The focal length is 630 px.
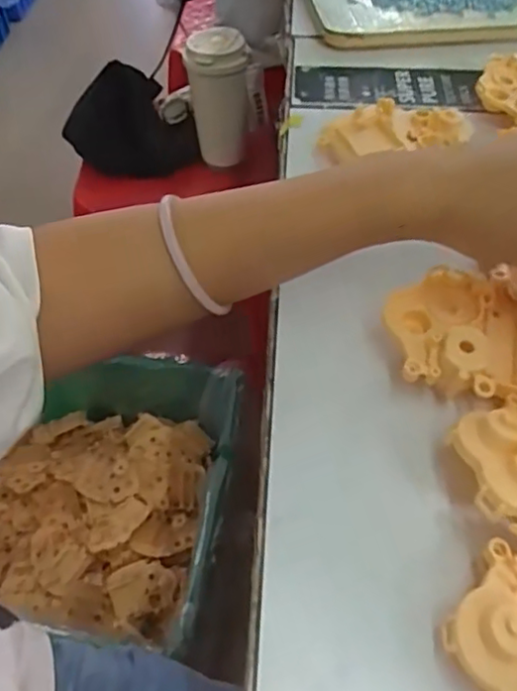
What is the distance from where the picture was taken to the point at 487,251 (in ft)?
0.908

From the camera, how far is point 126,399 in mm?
1090

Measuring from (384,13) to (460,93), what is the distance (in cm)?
16.3

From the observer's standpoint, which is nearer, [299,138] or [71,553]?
[299,138]

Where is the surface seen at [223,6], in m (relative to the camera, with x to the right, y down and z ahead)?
(-0.072, -0.690, 1.211)

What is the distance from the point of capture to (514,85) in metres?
0.443

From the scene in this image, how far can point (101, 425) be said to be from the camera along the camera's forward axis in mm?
1127

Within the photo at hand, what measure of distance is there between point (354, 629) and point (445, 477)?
2.89 inches

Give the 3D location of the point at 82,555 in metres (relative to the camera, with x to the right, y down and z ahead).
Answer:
(-0.258, 0.305, 0.961)

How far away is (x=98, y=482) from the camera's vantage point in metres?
1.035

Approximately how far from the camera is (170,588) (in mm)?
919

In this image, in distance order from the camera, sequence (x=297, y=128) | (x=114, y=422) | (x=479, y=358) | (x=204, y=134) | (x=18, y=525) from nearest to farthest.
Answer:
1. (x=479, y=358)
2. (x=297, y=128)
3. (x=204, y=134)
4. (x=18, y=525)
5. (x=114, y=422)

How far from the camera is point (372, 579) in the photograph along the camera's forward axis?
0.829 feet

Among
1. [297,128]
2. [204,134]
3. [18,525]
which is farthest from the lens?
[18,525]

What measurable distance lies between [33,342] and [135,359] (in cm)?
74.3

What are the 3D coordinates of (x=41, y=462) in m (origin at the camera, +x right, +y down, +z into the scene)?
(-0.357, 0.189, 1.060)

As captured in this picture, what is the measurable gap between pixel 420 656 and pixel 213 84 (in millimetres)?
762

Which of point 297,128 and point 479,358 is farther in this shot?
point 297,128

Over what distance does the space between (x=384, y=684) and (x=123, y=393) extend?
890 millimetres

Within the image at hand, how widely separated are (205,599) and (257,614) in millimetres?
584

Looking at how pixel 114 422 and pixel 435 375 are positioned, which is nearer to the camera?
pixel 435 375

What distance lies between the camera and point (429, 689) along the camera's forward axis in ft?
0.749

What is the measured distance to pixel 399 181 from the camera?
26.8 centimetres
